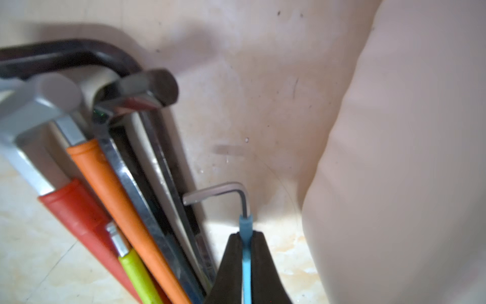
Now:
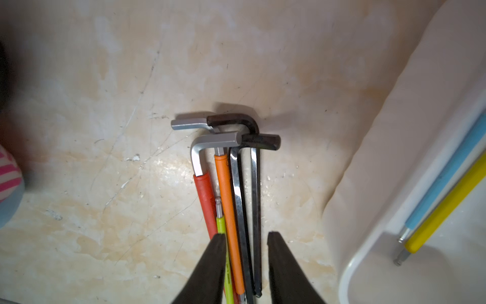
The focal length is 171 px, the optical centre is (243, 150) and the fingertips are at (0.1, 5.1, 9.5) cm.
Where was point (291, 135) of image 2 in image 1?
[221, 79]
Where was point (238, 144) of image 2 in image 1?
[64, 110]
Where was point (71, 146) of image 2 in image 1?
out of view
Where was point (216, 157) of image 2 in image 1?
[70, 149]
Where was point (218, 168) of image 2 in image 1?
[83, 169]
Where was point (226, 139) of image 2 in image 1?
[25, 103]
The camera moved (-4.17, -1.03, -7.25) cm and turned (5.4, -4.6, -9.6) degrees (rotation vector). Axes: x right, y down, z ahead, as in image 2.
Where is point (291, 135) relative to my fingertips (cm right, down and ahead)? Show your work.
In image 1: (221, 79)
Lens distortion: small
Without the rotation = (221, 79) rotated by (-5.4, 4.6, 9.6) degrees = (246, 96)
Disparity in x = 246 - 291 = -45 px
Pixels from centre = 246 - 243 = 3 px
Depth = (focal length × move right - pixels from centre × move ahead) / disparity = (171 × (-4.17) - 3 × (-7.25)) / (-45) = (-713.07 - (-21.75)) / (-45) = -691.32 / (-45) = 15.4 cm
Right of the camera ≈ 4.3 cm
Down from the camera ≈ -1.2 cm
From the fingertips = (right, down, depth) - fingertips = (4.3, -1.2, 15.4) - (0.1, 5.1, 9.5) = (4.2, -6.3, 5.9) cm
Between the fingers? no
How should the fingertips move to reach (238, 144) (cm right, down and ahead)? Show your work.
In image 1: (64, 110)
Lens distortion: small
Without the rotation = (64, 110) rotated by (-5.4, 4.6, 9.6) degrees = (101, 104)
Disparity in x = 101 - 238 = -137 px
Pixels from centre = 101 - 243 = -142 px
Depth = (focal length × move right - pixels from centre × move ahead) / disparity = (171 × (-4.17) - (-142) × (-7.25)) / (-137) = (-713.07 - 1029.5) / (-137) = -1742.57 / (-137) = 12.7 cm
Right of the camera = (x - centre x) × depth / focal length = (238 - 243) × 12.7 / 171 = -0.4 cm
Down from the camera = (y - centre y) × depth / focal length = (144 - 150) × 12.7 / 171 = -0.4 cm
From the fingertips = (right, down, depth) - fingertips = (-0.4, -0.4, 12.7) - (0.1, 5.1, 9.5) = (-0.5, -5.5, 3.2) cm
Between the fingers? no
